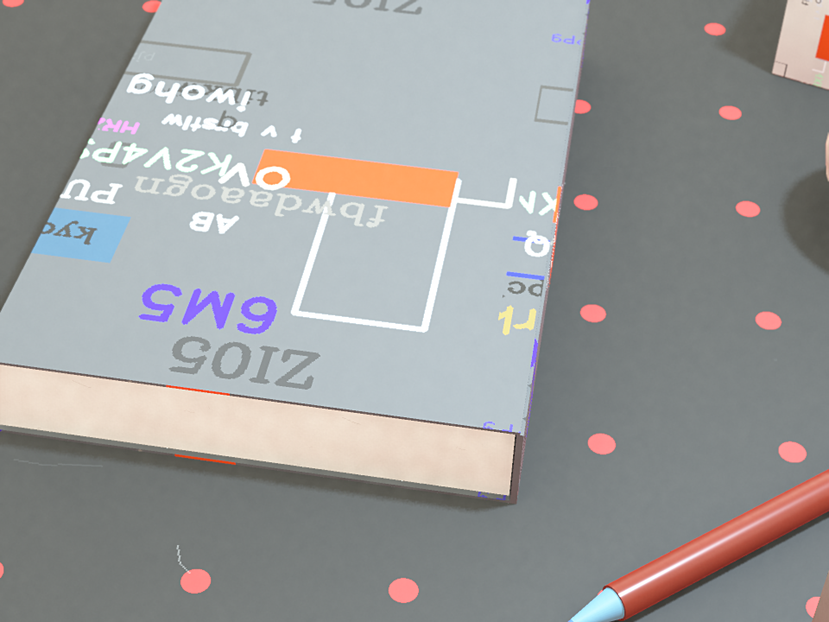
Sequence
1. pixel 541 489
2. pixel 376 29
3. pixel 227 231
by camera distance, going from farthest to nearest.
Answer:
pixel 376 29
pixel 227 231
pixel 541 489

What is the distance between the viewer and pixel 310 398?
446 mm

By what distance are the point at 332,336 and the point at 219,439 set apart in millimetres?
45

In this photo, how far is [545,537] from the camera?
450mm

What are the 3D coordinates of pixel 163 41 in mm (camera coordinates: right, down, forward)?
(-92, -98, 574)

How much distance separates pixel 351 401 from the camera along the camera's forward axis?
44.6 cm

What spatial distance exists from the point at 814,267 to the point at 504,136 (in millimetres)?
115

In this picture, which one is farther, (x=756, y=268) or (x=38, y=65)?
(x=38, y=65)

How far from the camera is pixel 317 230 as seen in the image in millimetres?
499

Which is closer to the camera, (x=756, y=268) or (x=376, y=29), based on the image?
(x=756, y=268)

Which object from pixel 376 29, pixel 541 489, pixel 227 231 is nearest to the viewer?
pixel 541 489

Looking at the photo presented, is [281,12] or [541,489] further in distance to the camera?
[281,12]

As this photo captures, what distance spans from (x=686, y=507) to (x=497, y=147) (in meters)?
0.144

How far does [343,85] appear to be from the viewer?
0.557 m

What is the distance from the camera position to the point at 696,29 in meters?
0.644

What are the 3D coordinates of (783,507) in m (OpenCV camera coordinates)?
(0.105, 0.056, 0.447)

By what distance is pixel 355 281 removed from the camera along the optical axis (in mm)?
482

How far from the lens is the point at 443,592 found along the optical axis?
436 millimetres

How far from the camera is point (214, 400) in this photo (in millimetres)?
453

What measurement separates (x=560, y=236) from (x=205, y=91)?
13.4 centimetres

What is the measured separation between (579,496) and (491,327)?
5.6 cm

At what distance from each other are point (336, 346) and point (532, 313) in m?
0.061

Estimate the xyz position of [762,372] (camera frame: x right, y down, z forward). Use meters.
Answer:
(0.111, 0.020, 0.501)
